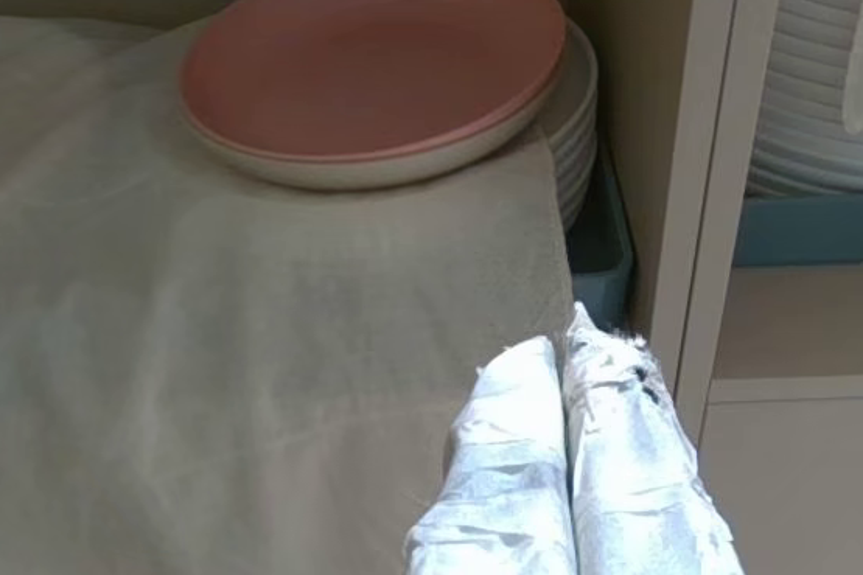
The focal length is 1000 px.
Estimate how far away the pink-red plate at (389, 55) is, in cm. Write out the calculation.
Actual span ≈ 19.0 cm
Endpoints: (183, 91), (564, 25)
Apparent span = √((564 - 183)² + (91 - 25)²) = 387 px
Depth = focal length · actual span / apparent span = 1000 · 19.0 / 387 = 49.1 cm
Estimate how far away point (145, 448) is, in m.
0.464
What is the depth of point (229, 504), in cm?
48.4
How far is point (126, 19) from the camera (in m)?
0.672
